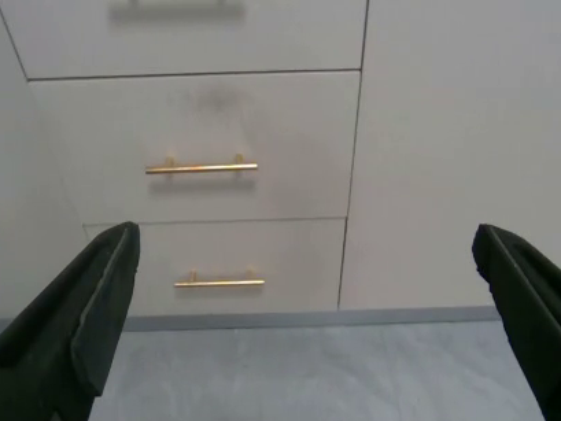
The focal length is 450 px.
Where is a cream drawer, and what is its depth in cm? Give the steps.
Position in the image: (270, 117)
Edges: (61, 152), (353, 144)
Span in pixels = √((353 − 61)² + (152 − 144)²) = 292 px
Physical span ≈ 39.9 cm
Distance from the camera = focal length × physical span / span in pixels = 450 × 39.9 / 292 = 61.5 cm
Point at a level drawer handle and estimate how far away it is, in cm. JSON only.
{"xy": [233, 166], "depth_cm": 63.1}
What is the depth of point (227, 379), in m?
0.814
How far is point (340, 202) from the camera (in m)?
0.692
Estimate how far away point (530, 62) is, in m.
0.546
